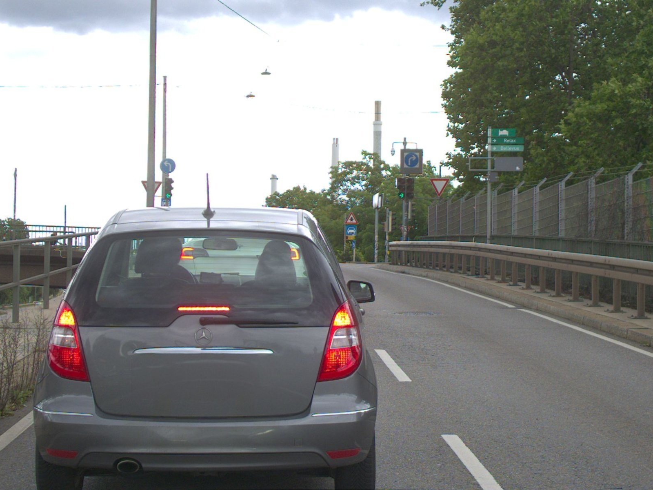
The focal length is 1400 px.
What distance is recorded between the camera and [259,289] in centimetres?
762

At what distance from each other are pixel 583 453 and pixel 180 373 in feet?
11.3

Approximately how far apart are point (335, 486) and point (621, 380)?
22.5ft

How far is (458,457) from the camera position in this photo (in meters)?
9.00

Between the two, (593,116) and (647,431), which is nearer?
(647,431)

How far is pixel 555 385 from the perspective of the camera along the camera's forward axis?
1297 cm

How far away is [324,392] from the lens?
6.82m

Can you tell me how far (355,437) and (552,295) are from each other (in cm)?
1893

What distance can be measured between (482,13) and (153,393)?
39.2 meters

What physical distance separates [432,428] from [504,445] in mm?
769

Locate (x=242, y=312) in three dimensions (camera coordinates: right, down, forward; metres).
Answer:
(-0.44, 0.35, 7.22)

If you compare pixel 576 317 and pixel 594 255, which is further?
pixel 594 255

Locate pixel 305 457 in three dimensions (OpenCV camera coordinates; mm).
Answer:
(-104, 1017, 6749)

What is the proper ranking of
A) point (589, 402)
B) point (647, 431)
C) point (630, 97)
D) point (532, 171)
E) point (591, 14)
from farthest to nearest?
point (591, 14), point (532, 171), point (630, 97), point (589, 402), point (647, 431)

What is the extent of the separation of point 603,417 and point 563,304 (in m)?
12.2

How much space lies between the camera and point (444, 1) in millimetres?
45041

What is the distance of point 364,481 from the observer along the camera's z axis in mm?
6977

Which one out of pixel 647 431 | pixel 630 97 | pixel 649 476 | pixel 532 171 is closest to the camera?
pixel 649 476

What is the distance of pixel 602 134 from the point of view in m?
33.2

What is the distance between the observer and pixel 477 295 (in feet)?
90.9

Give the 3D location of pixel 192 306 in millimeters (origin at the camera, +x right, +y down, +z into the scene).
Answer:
(-652, 300, 6826)

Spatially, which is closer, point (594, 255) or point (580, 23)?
point (594, 255)

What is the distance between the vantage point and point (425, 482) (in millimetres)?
8179
